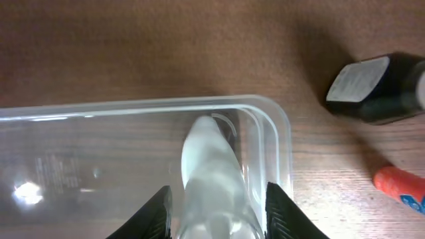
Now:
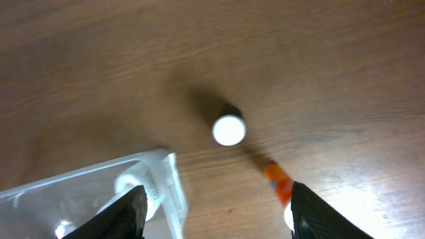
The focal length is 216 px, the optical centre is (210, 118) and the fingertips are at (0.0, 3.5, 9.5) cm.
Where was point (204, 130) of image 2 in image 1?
[305, 94]
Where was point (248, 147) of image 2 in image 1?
[359, 134]
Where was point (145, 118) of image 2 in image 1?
[213, 50]
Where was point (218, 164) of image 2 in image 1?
[309, 151]
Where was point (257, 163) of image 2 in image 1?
[367, 161]
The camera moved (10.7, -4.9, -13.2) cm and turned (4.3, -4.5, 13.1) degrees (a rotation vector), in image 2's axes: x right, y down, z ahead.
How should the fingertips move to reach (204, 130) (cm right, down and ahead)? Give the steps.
In image 1: (305, 94)
Lens distortion: small
With the camera's turn undone = (305, 94) rotated by (-4.3, 4.5, -13.1) degrees = (318, 86)
Disparity in x = 318 − 204 = 114 px
Pixels from centre = 318 − 210 = 108 px
Depth = (focal length × move right − pixels from centre × move ahead) / disparity = (216 × 10.7 − 108 × (-13.2)) / 114 = (2311.2 − (-1425.6)) / 114 = 3736.8 / 114 = 32.8 cm
Right of the camera = (x − centre x) × depth / focal length = (204 − 210) × 32.8 / 216 = -0.9 cm
Down from the camera = (y − centre y) × depth / focal length = (130 − 118) × 32.8 / 216 = 1.8 cm
From the fingertips = (right, down, depth) − fingertips = (-0.9, 1.8, 32.8) − (0.0, 3.5, 9.5) = (-0.9, -1.7, 23.3) cm
If I closed now, would that point be between the fingertips? no
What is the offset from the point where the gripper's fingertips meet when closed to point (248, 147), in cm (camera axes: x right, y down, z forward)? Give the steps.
In image 1: (359, 134)
Lens distortion: small
With the camera's turn undone = (359, 134) rotated by (-4.3, 4.5, -13.1) degrees = (387, 113)
Disparity in x = 387 − 248 = 139 px
Pixels from centre = 387 − 210 = 177 px
Depth = (focal length × move right − pixels from centre × move ahead) / disparity = (216 × 10.7 − 177 × (-13.2)) / 139 = (2311.2 − (-2336.4)) / 139 = 4647.6 / 139 = 33.4 cm
Right of the camera = (x − centre x) × depth / focal length = (248 − 210) × 33.4 / 216 = 5.9 cm
Down from the camera = (y − centre y) × depth / focal length = (147 − 118) × 33.4 / 216 = 4.5 cm
From the fingertips = (right, down, depth) − fingertips = (5.9, 4.5, 33.4) − (0.0, 3.5, 9.5) = (5.9, 1.0, 23.9) cm
If I closed now, would that point be between the fingertips? no
